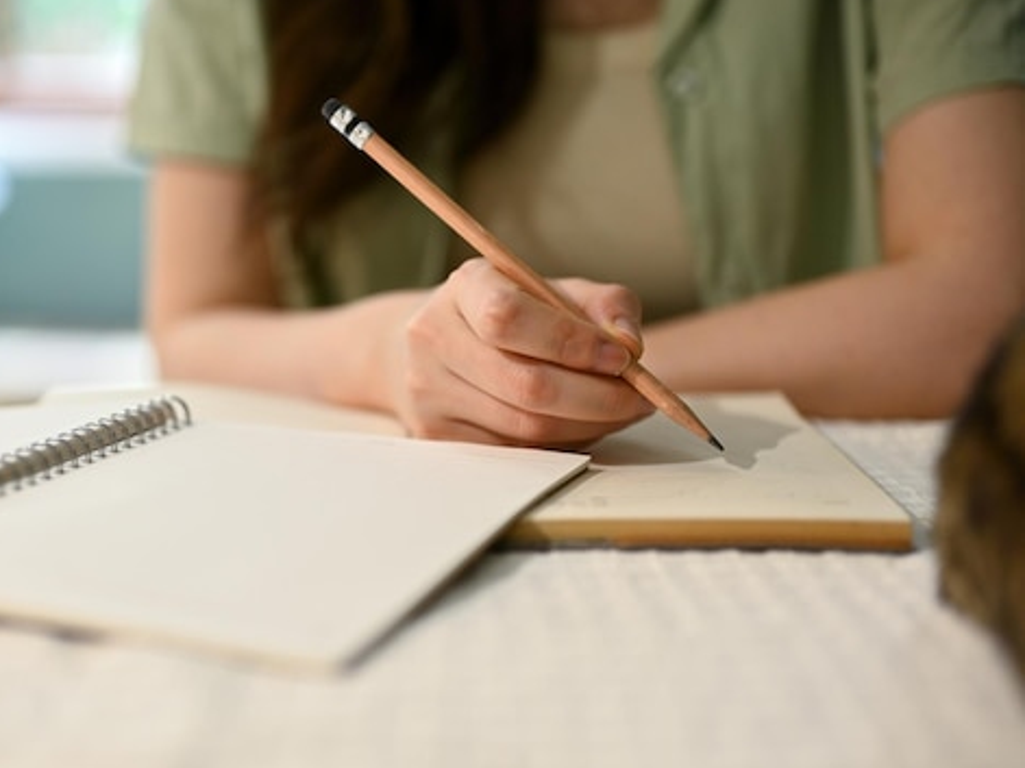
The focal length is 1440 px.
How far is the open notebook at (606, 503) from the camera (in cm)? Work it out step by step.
Endpoints: (44, 400), (793, 411)
True size ≈ 26.8 cm
Apparent size = sqrt((793 - 44)^2 + (411 - 400)^2) = 749 px
Depth = focal length * true size / apparent size = 1440 * 26.8 / 749 = 51.5 cm
